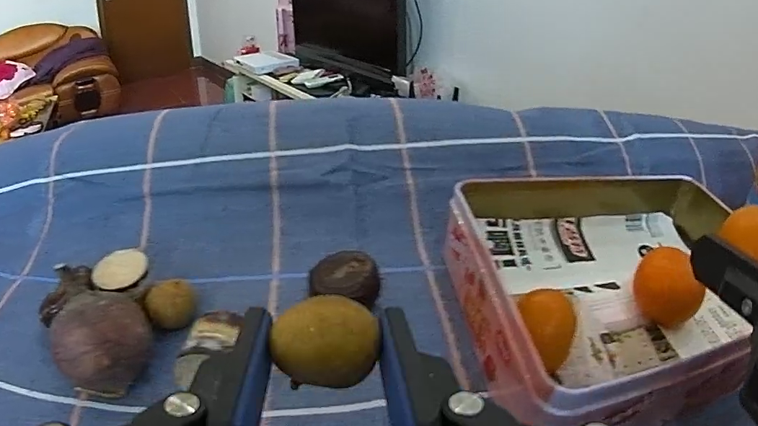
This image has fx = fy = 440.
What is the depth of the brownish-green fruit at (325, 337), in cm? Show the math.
Real size ≈ 2.3 cm
Endpoints: (325, 295), (325, 386)
Size in pixels = 386 - 295 = 91 px
Depth = focal length * real size / size in pixels = 440 * 2.3 / 91 = 11.1 cm
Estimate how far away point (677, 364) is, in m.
0.119
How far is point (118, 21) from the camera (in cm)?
352.5
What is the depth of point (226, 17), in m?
3.179
